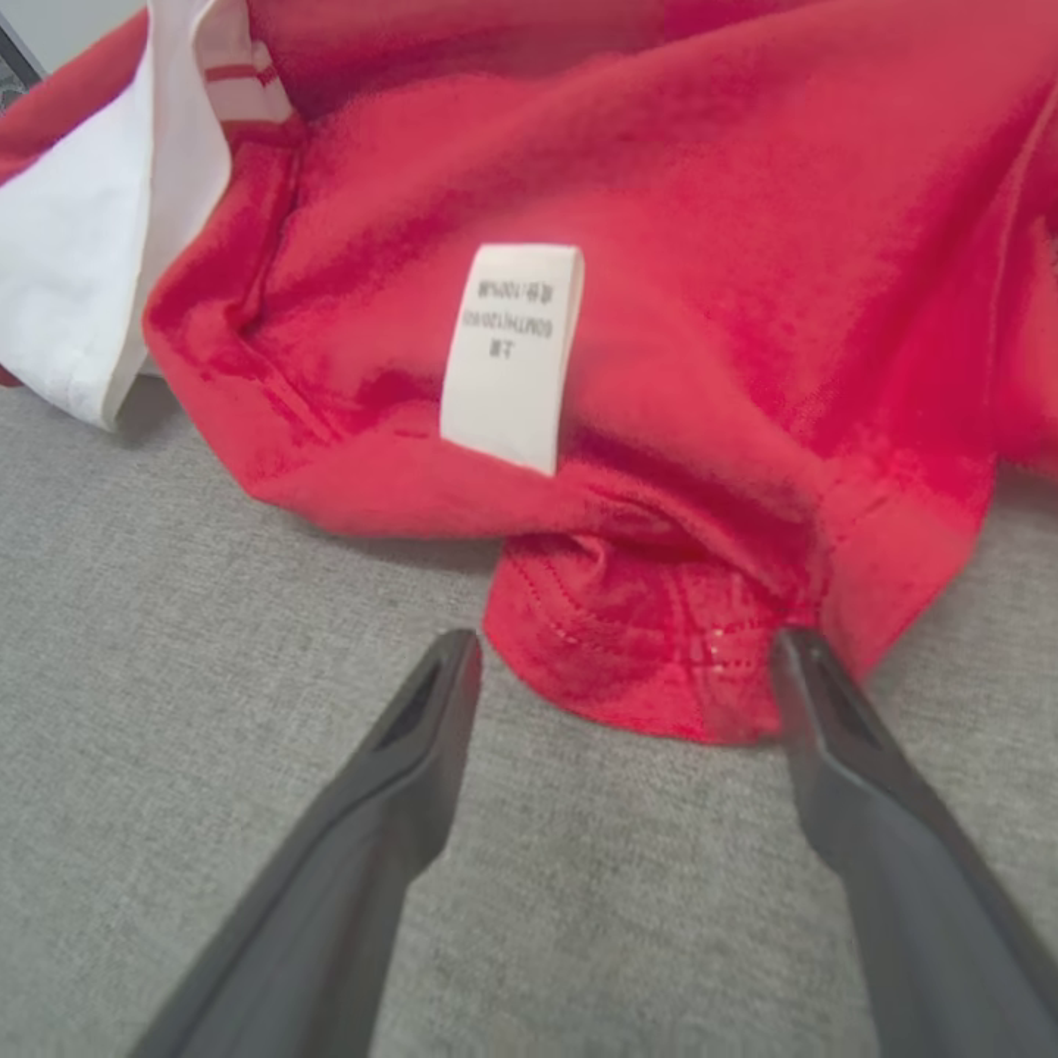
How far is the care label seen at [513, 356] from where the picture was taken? Seen from the camera, the care label seen at [513, 356] lies at a depth of 10.7 cm.
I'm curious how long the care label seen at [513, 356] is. Lengthwise, the care label seen at [513, 356] comes in at around 3.1 cm.
